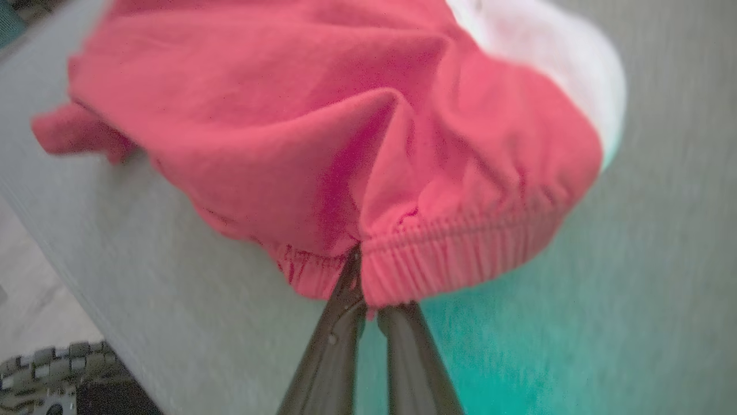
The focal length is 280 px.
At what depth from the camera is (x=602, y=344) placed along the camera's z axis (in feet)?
0.318

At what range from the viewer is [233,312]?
132mm

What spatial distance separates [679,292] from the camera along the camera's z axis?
0.097m

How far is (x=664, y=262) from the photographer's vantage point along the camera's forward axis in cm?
10.2

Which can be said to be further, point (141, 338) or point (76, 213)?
point (76, 213)

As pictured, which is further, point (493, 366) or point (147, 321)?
point (147, 321)

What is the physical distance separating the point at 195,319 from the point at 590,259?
0.175 m

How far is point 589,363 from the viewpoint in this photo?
0.096 m

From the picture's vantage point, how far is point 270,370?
12.1 cm

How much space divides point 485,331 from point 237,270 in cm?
11.5

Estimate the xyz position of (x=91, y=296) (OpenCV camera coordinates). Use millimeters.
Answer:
(-162, 39, 159)

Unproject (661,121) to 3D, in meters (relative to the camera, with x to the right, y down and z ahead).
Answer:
(0.135, -0.050, 0.124)

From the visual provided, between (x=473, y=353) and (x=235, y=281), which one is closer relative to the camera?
(x=473, y=353)

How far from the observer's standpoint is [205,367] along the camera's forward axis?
12.9 cm

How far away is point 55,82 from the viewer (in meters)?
0.244

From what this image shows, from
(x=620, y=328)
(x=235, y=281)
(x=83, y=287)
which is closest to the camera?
(x=620, y=328)

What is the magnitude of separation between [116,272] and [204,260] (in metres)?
0.063

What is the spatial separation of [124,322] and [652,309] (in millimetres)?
240

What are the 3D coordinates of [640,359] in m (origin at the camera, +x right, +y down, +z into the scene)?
(0.094, 0.044, 0.093)

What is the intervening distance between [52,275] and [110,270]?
0.058 m

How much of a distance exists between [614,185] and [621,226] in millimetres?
19

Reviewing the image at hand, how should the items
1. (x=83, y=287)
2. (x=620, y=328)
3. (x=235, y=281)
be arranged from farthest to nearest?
1. (x=83, y=287)
2. (x=235, y=281)
3. (x=620, y=328)

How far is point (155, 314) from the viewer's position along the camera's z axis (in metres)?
0.144
